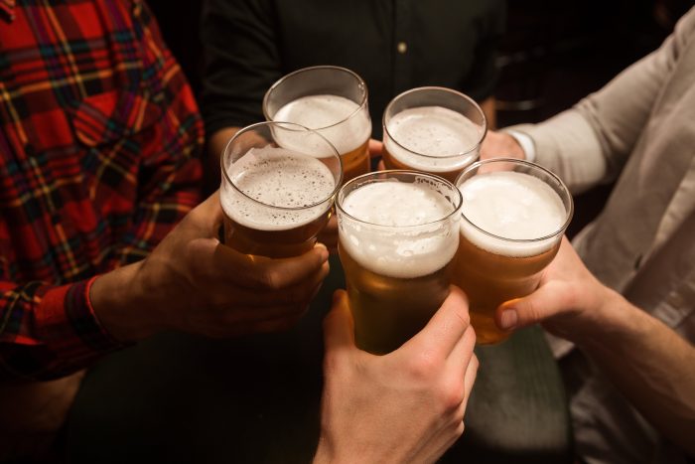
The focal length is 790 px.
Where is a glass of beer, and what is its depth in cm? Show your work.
Position in the image: (507, 235)
Edges: (480, 343), (525, 162)
Span in the image = √((525 - 480)² + (343 - 162)²) = 187 px
Physical span ≈ 13.4 cm
Distance = focal length × physical span / span in the image = 790 × 13.4 / 187 = 56.6 cm
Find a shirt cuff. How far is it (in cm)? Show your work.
Position in the image: (72, 324)
Edges: (52, 289), (92, 357)
Span in the image = √((92 - 52)² + (357 - 289)²) = 79 px
Physical span ≈ 6.7 cm
Distance = focal length × physical span / span in the image = 790 × 6.7 / 79 = 67.0 cm
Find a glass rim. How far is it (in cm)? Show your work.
Position in the image: (398, 172)
Edges: (336, 198), (463, 198)
Span in the image = 463 - 336 = 127 px
Physical span ≈ 8.4 cm
Distance = focal length × physical span / span in the image = 790 × 8.4 / 127 = 52.3 cm
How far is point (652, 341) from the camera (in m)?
0.625
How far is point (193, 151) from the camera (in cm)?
87.6
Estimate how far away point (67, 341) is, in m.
0.674
